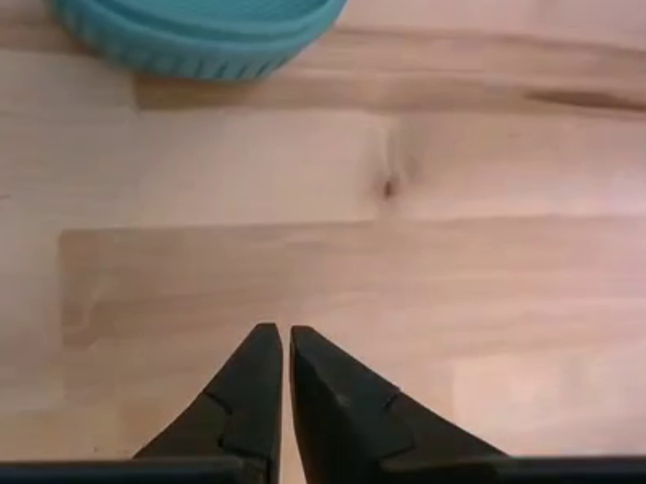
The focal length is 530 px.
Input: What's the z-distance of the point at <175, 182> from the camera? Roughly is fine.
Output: 0.14 meters from the camera.
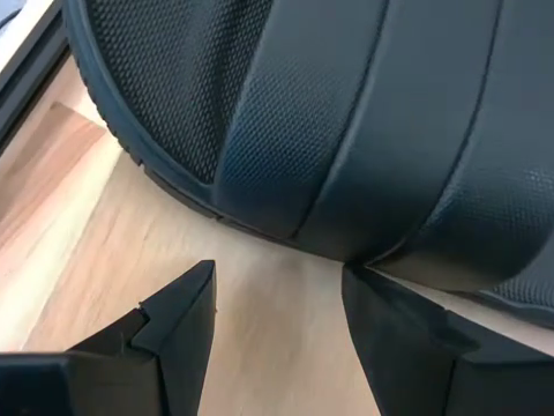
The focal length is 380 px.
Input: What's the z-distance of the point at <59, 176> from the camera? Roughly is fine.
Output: 0.24 meters from the camera.
